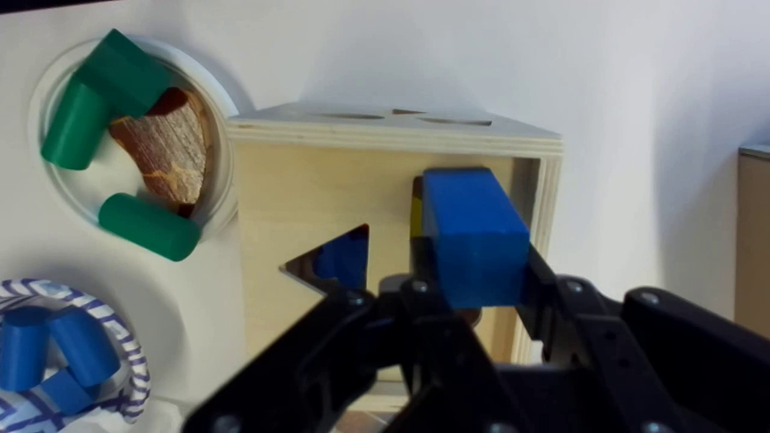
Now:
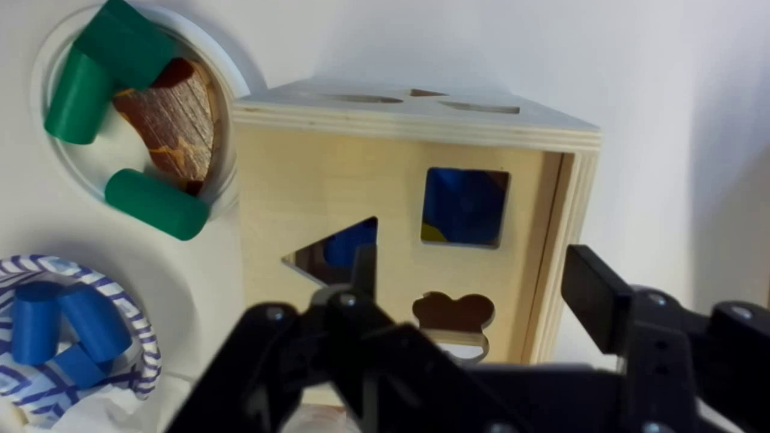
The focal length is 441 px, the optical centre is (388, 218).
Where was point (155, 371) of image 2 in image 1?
[144, 394]
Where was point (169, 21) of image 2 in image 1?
[165, 54]
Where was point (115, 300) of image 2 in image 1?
[106, 323]
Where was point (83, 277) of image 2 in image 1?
[74, 300]
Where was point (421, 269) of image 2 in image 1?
hidden
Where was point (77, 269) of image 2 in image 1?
[68, 292]
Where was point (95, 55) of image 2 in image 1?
[94, 84]
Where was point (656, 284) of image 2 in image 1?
hidden
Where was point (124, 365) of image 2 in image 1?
[111, 389]
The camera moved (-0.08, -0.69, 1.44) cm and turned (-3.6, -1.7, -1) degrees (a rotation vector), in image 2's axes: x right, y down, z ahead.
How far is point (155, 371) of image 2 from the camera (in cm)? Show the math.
Match in image 1: (144, 394)
Lens distortion: small
With the camera's turn undone = (144, 394) rotated by (3.6, 1.7, 1) degrees = (163, 356)
Parallax in y = 356 - 371 = -15 px
Pixels from centre = 356 - 218 = 138 px
Depth = (focal length × move down - pixels from centre × move ahead) / parallax = (441 × (-0.69) - 138 × 1.44) / (-15) = (-304.29 - 198.72) / (-15) = -503.01 / (-15) = 33.5 cm
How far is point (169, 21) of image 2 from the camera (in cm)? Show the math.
Match in image 1: (165, 54)
Lens distortion: small
With the camera's turn undone = (165, 54) rotated by (3.6, 1.7, 1) degrees = (179, 20)
Parallax in x = 179 - 169 = 10 px
Pixels from centre = 179 - 388 = -209 px
Depth = (focal length × move right - pixels from centre × move ahead) / parallax = (441 × (-0.08) - (-209) × 1.44) / 10 = (-35.28 - (-300.96)) / 10 = 265.68 / 10 = 26.6 cm
